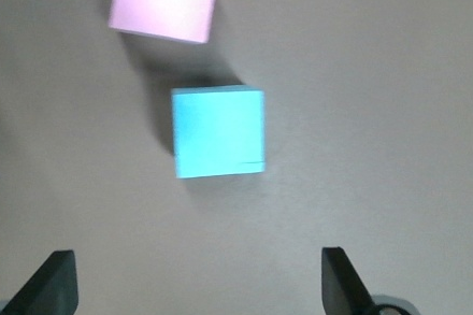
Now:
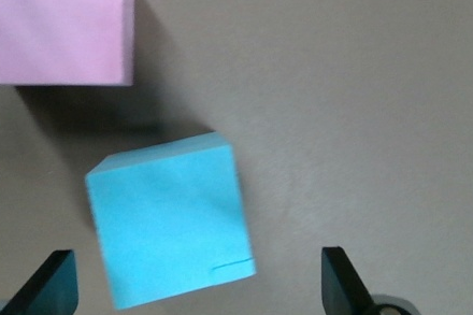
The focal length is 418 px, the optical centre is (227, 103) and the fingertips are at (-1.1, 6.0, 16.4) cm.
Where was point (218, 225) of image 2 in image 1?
[246, 138]
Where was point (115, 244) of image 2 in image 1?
[184, 138]
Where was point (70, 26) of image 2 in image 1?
[180, 3]
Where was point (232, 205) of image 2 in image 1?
[256, 128]
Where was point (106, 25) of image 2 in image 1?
[201, 6]
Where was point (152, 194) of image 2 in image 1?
[211, 113]
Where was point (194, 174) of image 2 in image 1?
[237, 105]
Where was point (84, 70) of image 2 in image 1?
[184, 30]
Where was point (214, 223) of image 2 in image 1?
[244, 137]
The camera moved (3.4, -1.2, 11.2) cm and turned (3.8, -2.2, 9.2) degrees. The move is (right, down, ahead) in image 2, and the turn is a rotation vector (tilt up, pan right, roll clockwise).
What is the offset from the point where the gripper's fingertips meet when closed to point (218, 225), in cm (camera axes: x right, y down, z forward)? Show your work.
Same point in image 1: (246, 138)
Lens distortion: small
Without the rotation = (246, 138) rotated by (-3.8, 2.2, -9.2) degrees = (270, 161)
Shift in y = 161 - 225 = -64 px
Pixels from centre = 161 - 103 = 58 px
Depth = (focal length · move down - pixels from centre · move ahead) / shift = (418 · (-1.2) - 58 · 11.2) / (-64) = (-501.6 - 649.6) / (-64) = -1151.2 / (-64) = 18.0 cm
Right of the camera = (x - centre x) · depth / focal length = (218 - 227) · 18.0 / 418 = -0.4 cm
Down from the camera = (y - centre y) · depth / focal length = (225 - 103) · 18.0 / 418 = 5.3 cm
From the fingertips = (right, down, depth) - fingertips = (-0.4, 5.3, 18.0) - (-1.1, 6.0, 16.4) = (0.7, -0.7, 1.6) cm
Would closing now pinch that exact spot? no
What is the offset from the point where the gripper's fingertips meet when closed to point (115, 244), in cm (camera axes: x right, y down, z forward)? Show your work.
Same point in image 1: (184, 138)
Lens distortion: small
Without the rotation = (184, 138) rotated by (-3.8, 2.2, -9.2) degrees = (208, 171)
Shift in x = 208 - 115 = 93 px
Pixels from centre = 208 - 227 = -19 px
Depth = (focal length · move right - pixels from centre · move ahead) / shift = (418 · 3.4 - (-19) · 11.2) / 93 = (1421.2 - (-212.8)) / 93 = 1634 / 93 = 17.6 cm
Right of the camera = (x - centre x) · depth / focal length = (115 - 227) · 17.6 / 418 = -4.7 cm
Down from the camera = (y - centre y) · depth / focal length = (244 - 103) · 17.6 / 418 = 5.9 cm
From the fingertips = (right, down, depth) - fingertips = (-4.7, 5.9, 17.6) - (-1.1, 6.0, 16.4) = (-3.6, -0.1, 1.2) cm
Would closing now pinch that exact spot? maybe
